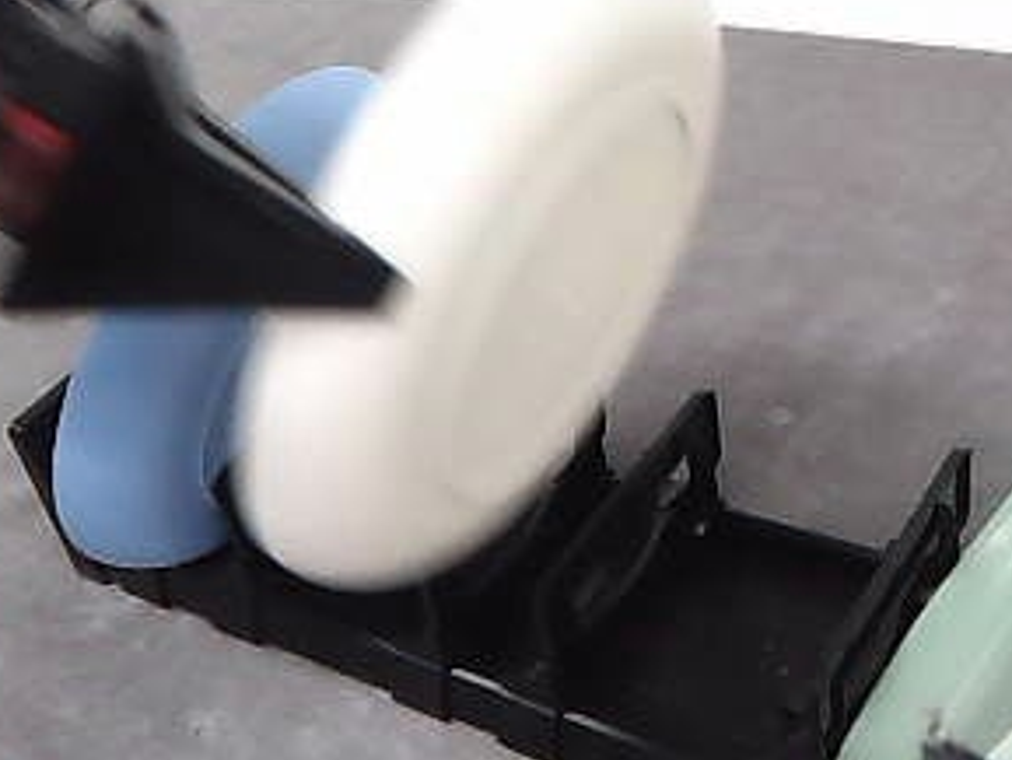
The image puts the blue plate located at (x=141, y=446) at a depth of 20 in.
